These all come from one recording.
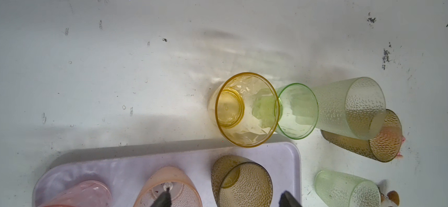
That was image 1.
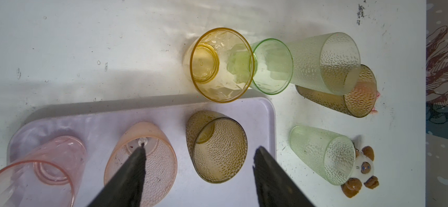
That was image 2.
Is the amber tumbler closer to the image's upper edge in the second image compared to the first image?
yes
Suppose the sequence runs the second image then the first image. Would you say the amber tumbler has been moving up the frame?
no
